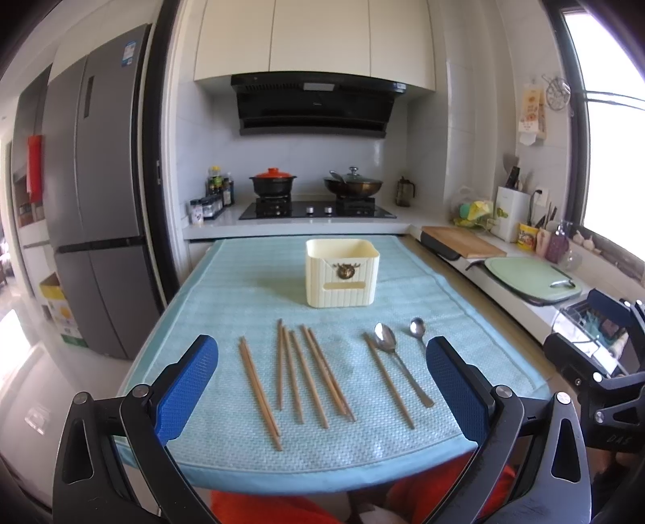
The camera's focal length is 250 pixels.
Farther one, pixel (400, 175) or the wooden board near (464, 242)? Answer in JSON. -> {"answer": "pixel (400, 175)"}
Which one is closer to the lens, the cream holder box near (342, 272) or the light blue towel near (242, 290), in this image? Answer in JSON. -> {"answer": "cream holder box"}
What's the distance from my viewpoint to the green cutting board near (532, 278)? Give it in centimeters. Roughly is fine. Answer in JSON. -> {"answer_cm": 55}
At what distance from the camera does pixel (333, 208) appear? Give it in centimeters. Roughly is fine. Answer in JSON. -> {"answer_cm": 130}
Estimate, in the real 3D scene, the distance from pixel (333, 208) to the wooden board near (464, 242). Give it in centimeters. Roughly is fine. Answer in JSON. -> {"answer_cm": 71}
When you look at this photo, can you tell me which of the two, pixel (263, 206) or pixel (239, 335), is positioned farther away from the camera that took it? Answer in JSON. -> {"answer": "pixel (263, 206)"}
